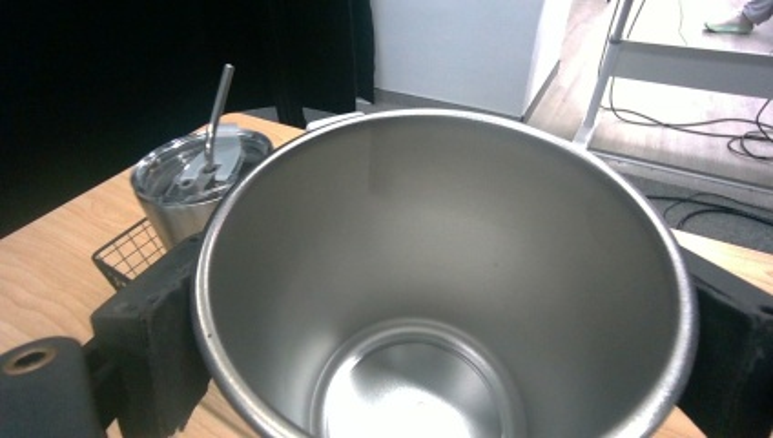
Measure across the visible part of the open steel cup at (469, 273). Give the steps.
True size ~ 8.1 cm
Edges: (195, 273), (688, 273)
Size in the image = 688 - 195 = 493 px
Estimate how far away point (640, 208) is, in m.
0.074
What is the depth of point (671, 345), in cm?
6.0
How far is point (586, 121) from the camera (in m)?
1.754
